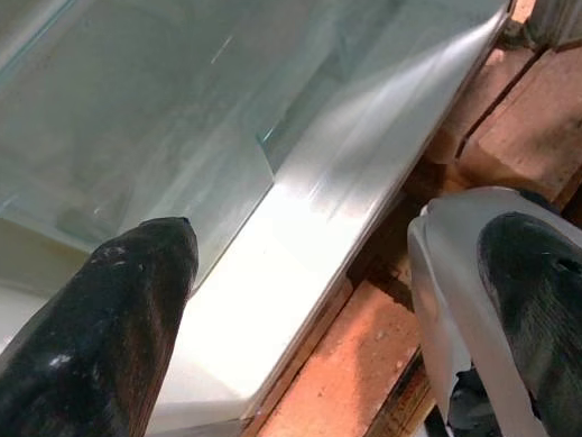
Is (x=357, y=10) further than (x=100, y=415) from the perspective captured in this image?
Yes

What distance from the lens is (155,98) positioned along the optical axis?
23.8 cm

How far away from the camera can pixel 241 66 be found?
283mm

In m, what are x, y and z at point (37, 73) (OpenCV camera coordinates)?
(-0.094, -0.054, 0.172)

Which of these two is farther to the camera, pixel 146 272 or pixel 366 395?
pixel 366 395

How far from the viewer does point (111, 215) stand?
0.25 metres

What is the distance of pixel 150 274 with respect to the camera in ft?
0.25

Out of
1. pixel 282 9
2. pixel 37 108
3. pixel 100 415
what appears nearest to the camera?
pixel 100 415

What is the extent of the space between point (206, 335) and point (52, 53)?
0.22m

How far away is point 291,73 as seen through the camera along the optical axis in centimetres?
33.6

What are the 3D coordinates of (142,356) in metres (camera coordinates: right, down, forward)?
(-0.024, 0.022, 0.075)

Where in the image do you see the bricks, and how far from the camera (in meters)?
(341, 381), 0.479 meters

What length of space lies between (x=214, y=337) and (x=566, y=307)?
0.957 feet

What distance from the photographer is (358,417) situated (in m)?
0.47

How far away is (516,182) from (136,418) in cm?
41.1

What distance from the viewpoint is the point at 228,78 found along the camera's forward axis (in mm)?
278

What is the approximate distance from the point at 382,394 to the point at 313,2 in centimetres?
37.7

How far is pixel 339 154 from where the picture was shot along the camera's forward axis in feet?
1.23
